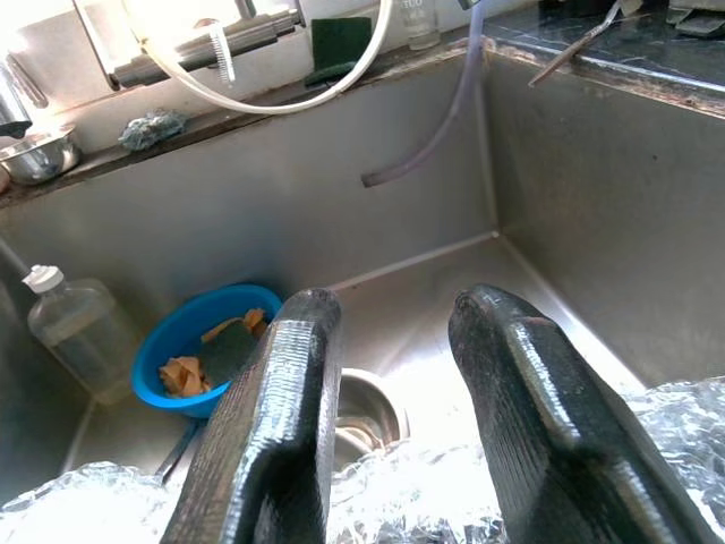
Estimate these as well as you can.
Can you tell how far the blue bowl near 193,348 is from the camera?

493 millimeters

How much more depth does the surface at 146,251 have than the surface at 367,373?

97 millimeters

Distance from camera to the surface at 511,317: does it exceed 200 millimeters? True or false?

false

Judging from the image, how far is the blue bowl near 193,348 from the surface at 517,430?

481 millimeters

From the camera's point of view, is the surface at 434,152 or the surface at 121,81 farther away?

the surface at 434,152

Which sits further from the lens, the surface at 566,315 or the surface at 517,430?

the surface at 566,315

